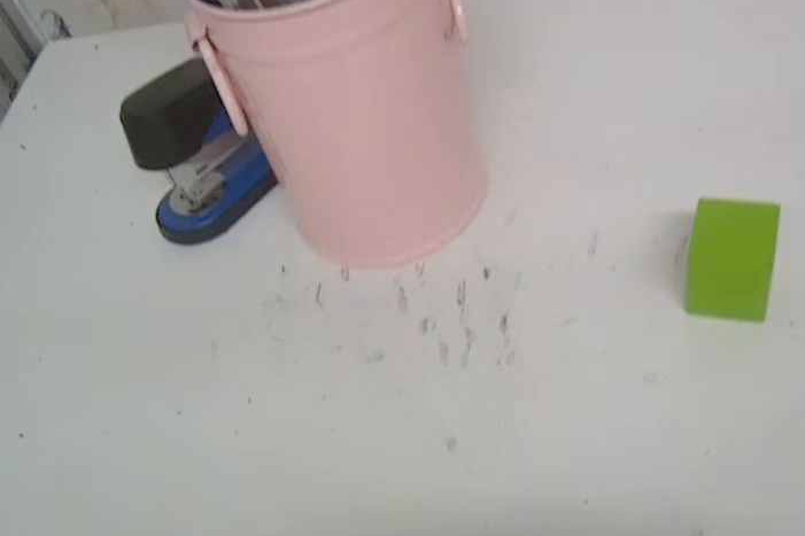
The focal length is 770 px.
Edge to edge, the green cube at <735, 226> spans 3 cm.
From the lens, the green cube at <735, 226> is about 28 cm away.
